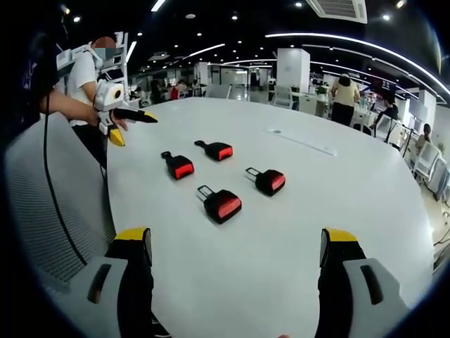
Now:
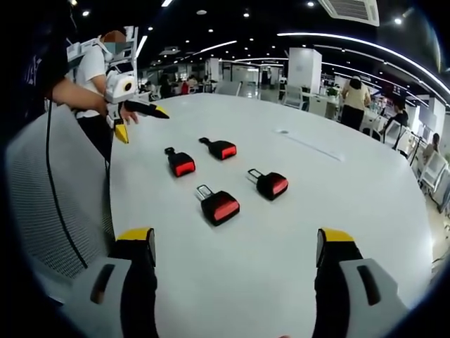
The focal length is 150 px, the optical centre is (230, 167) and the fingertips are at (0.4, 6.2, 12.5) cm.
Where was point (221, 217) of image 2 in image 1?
[224, 215]
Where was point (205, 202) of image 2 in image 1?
[208, 201]
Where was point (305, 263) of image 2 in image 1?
[307, 259]
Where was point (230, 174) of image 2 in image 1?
[228, 174]
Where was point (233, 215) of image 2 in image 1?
[235, 213]
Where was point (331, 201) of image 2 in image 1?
[327, 195]
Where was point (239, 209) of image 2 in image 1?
[241, 206]
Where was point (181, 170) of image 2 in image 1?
[181, 172]
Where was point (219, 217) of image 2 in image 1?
[222, 215]
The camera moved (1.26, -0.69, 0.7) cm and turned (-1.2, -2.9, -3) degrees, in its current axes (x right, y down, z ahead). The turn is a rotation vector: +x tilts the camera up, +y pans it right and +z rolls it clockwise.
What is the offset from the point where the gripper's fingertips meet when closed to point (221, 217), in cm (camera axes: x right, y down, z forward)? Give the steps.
Match in image 1: (224, 215)
Lens distortion: small
Corrected for the turn = (224, 215) rotated by (1.2, 2.9, 3) degrees = (229, 211)
Disparity in x = 229 - 221 = 8 px, too small to triangulate
Estimated depth ≈ 21.8 cm
Right of the camera ≈ -1.4 cm
Down from the camera ≈ 7.6 cm
From the fingertips = (right, down, depth) - fingertips = (-1.4, 7.6, 21.8) - (0.4, 6.2, 12.5) = (-1.8, 1.4, 9.3) cm
Between the fingers? no
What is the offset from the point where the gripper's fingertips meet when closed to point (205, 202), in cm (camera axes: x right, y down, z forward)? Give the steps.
Match in image 1: (208, 201)
Lens distortion: small
Corrected for the turn = (208, 201) rotated by (1.2, 2.9, 3) degrees = (214, 197)
Disparity in x = 214 - 205 = 9 px, too small to triangulate
Estimated depth ≈ 23.4 cm
Right of the camera ≈ -4.0 cm
Down from the camera ≈ 5.6 cm
From the fingertips = (right, down, depth) - fingertips = (-4.0, 5.6, 23.4) - (0.4, 6.2, 12.5) = (-4.4, -0.6, 10.9) cm
Between the fingers? no
